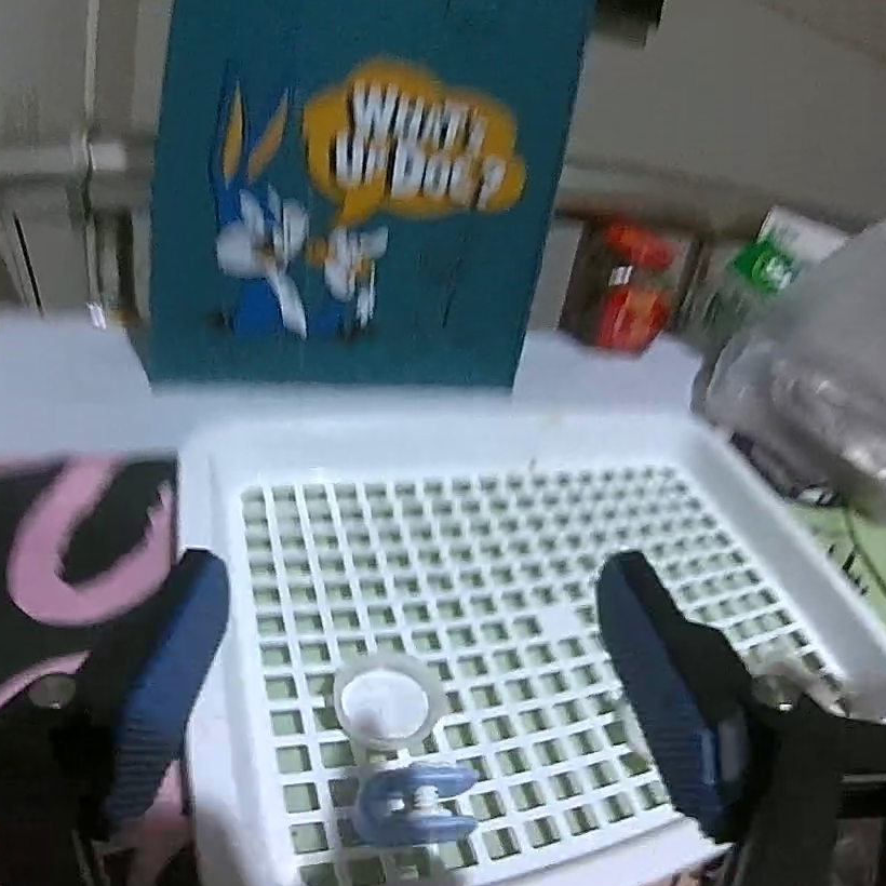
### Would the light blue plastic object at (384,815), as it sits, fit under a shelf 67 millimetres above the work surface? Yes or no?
Yes.

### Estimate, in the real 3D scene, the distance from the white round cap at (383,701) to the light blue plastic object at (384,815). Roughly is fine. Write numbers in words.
Fifty-eight millimetres.

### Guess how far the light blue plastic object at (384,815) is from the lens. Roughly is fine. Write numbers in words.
One hundred seventy-seven millimetres.

